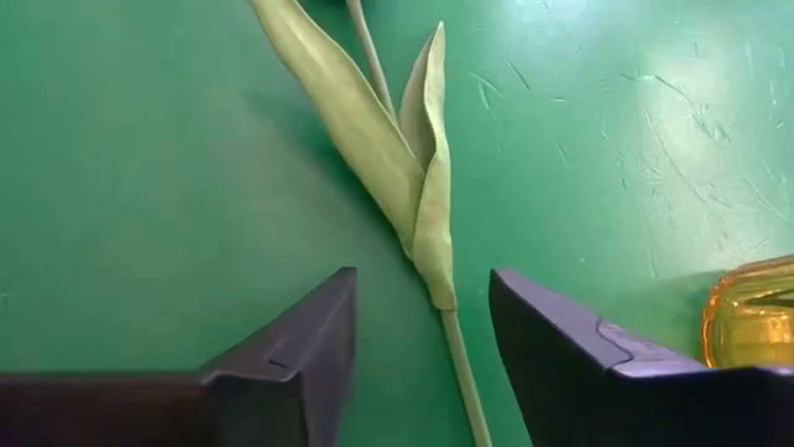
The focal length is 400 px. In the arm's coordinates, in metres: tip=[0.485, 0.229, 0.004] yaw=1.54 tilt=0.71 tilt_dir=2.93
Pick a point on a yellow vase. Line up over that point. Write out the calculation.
Yellow vase: pixel (751, 309)
Going straight down, the gripper lands at: (433, 288)
Offset right in the picture ≈ 0.092 m
Offset up in the picture ≈ -0.005 m
Picture right, in the arm's axes = (cos(yaw), sin(yaw)) = (cos(1.54), sin(1.54)) = (0.031, 1.000)
Picture up, in the arm's axes = (-sin(yaw), cos(yaw)) = (-1.000, 0.031)
Move = offset right * picture right + offset up * picture up = 0.092 * (0.031, 1.000) + (-0.005) * (-1.000, 0.031) = (0.008, 0.092) m
Target = tip + move = (0.485, 0.229) + (0.008, 0.092) = (0.493, 0.321) m
Length of the move = sqrt(0.008^2 + 0.092^2) = 0.092 m
Lined up before moving (within 0.02 m)? 0.092 >= 0.02, so no
